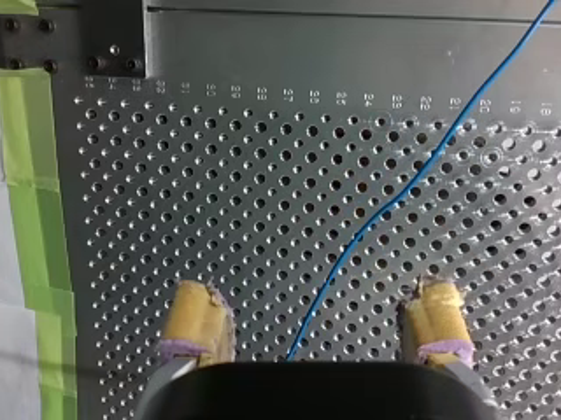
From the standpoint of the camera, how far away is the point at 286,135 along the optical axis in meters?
0.400

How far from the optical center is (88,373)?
0.509 m

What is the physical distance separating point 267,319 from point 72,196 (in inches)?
7.67

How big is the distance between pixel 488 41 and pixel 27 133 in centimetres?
36.6

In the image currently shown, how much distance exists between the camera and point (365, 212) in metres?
0.401

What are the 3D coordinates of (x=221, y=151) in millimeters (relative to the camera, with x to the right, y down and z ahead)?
(-46, -46, 416)

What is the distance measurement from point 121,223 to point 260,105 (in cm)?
15.9

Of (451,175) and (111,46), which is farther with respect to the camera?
(111,46)

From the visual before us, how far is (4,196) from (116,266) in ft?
0.374

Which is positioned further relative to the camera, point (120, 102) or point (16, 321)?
point (16, 321)

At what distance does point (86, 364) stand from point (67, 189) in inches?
6.70

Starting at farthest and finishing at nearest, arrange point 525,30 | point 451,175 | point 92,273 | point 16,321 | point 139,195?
point 16,321 > point 92,273 > point 139,195 > point 451,175 > point 525,30

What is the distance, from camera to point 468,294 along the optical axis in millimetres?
400

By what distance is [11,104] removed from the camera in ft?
1.471

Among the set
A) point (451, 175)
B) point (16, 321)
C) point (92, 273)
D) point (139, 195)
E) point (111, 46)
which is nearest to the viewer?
point (451, 175)

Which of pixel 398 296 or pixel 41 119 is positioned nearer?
pixel 398 296

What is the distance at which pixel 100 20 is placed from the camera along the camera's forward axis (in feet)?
1.334

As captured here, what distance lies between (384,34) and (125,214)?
255 millimetres

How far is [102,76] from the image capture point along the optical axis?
16.45 inches

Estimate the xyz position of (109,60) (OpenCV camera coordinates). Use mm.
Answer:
(-129, -113, 413)

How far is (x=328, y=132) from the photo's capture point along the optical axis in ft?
1.285

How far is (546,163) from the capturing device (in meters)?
0.361

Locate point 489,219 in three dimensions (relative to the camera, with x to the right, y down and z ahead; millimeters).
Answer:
(154, 7, 380)
